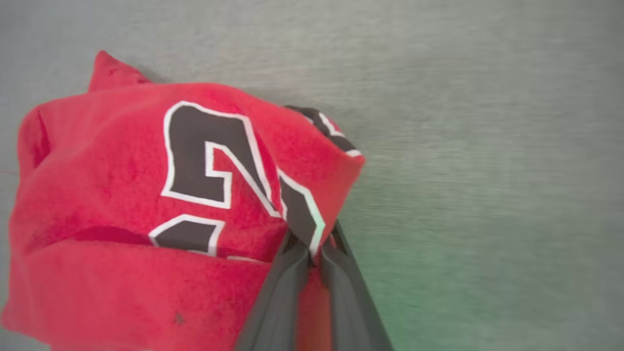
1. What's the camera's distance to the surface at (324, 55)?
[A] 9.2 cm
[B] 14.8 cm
B
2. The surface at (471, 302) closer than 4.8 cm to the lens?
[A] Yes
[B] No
B
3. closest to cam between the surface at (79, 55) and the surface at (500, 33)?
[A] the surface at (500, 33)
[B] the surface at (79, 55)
A
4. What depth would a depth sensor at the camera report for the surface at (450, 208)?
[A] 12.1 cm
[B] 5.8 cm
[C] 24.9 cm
A
